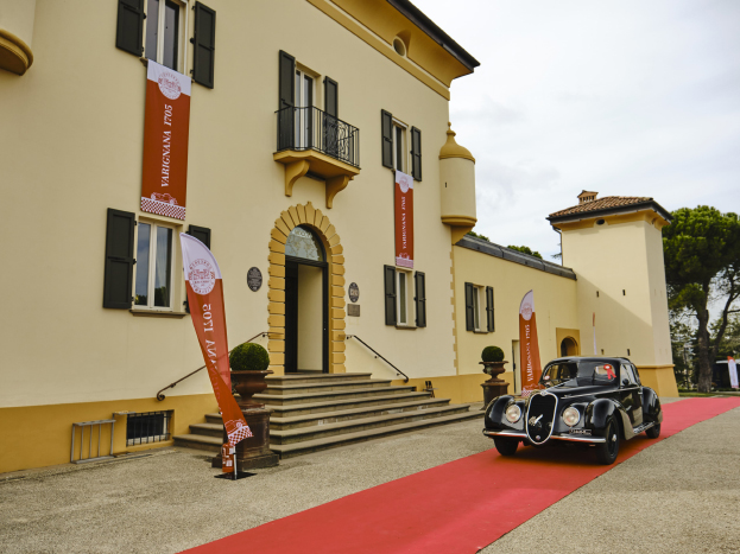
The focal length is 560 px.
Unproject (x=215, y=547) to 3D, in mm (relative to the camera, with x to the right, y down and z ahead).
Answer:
(-1197, 2102, 4335)

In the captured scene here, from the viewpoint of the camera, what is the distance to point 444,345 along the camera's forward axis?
52.3 feet

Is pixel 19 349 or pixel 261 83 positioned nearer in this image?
pixel 19 349

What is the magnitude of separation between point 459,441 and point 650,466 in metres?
2.99

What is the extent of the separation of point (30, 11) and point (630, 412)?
32.4 feet

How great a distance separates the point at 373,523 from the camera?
488 cm

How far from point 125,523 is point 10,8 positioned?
638 centimetres

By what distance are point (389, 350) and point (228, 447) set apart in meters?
7.38

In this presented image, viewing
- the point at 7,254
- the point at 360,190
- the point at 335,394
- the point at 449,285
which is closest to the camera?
the point at 7,254

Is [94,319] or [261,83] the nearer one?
[94,319]

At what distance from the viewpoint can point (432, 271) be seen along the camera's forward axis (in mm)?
15870

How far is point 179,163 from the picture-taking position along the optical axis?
9.56 meters

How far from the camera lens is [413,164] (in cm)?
1570

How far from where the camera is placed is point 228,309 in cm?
1019

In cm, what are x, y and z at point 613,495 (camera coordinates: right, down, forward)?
(245, 219, 556)

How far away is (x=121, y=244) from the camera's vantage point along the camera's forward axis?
337 inches

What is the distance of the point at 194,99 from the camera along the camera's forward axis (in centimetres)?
994

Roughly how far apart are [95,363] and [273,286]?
12.3 feet

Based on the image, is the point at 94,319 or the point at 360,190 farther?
the point at 360,190

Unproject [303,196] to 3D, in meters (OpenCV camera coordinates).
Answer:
(-1.43, -1.74, 11.99)

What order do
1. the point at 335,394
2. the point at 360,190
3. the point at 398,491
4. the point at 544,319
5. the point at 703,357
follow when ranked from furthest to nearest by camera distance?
the point at 703,357, the point at 544,319, the point at 360,190, the point at 335,394, the point at 398,491

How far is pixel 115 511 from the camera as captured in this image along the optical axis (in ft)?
17.6

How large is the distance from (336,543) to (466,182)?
44.5 ft
